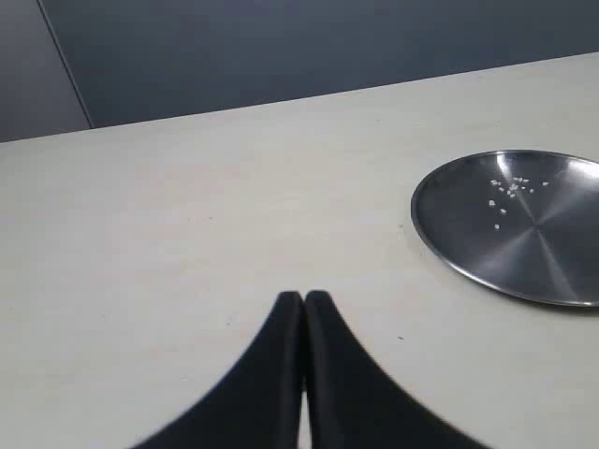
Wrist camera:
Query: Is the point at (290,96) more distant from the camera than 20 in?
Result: yes
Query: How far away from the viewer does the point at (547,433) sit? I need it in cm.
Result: 24.8 cm
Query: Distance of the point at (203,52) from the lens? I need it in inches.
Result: 32.6 in
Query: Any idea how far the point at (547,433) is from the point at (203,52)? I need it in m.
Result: 0.762 m
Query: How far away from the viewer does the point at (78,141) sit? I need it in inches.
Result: 24.6 in
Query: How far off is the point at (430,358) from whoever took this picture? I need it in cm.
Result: 29.3 cm
